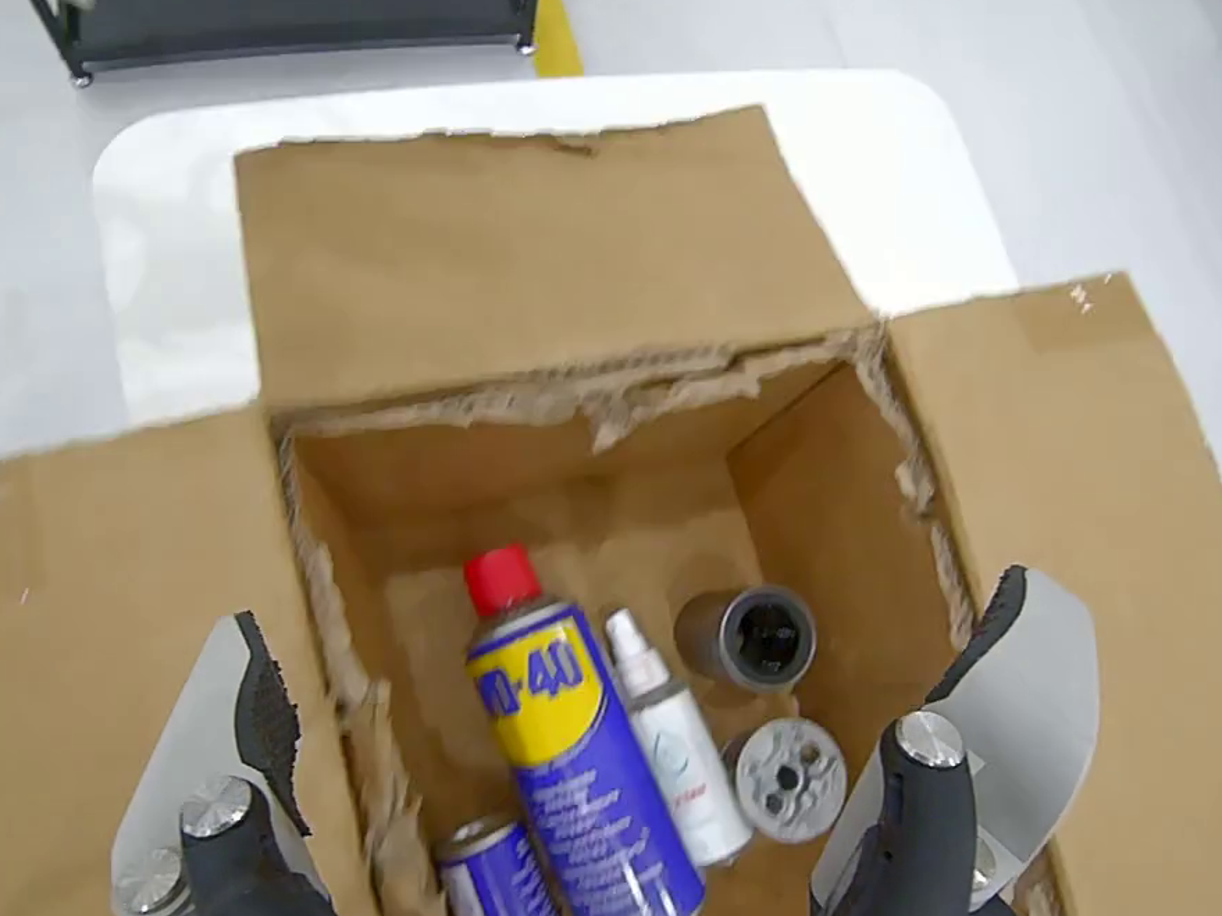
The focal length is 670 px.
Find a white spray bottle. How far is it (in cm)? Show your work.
Location: (663, 710)
Edges: (619, 610), (728, 860)
Apparent span = sqrt((728 - 619)^2 + (860 - 610)^2) = 273 px
Physical span ≈ 13.6 cm
Depth = focal length * physical span / apparent span = 670 * 13.6 / 273 = 33.4 cm
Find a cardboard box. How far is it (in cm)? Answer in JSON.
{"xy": [613, 355], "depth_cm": 23.7}
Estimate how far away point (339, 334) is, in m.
0.225
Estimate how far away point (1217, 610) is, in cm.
25.9
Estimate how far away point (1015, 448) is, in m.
0.259
